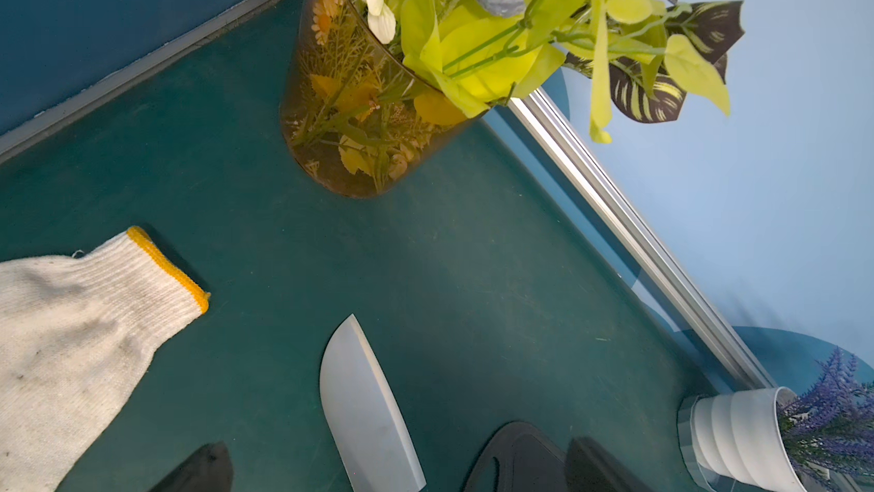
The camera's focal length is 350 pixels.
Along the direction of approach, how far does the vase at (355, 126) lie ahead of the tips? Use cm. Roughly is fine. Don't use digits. Twenty-two centimetres
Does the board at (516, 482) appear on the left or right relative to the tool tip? Right
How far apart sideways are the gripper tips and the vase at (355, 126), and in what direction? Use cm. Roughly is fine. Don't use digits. Three centimetres left
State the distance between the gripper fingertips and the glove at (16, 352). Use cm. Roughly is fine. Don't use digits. Twenty-five centimetres
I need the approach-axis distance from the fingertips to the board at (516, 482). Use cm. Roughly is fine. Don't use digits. Fifteen centimetres
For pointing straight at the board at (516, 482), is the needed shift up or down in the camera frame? Down
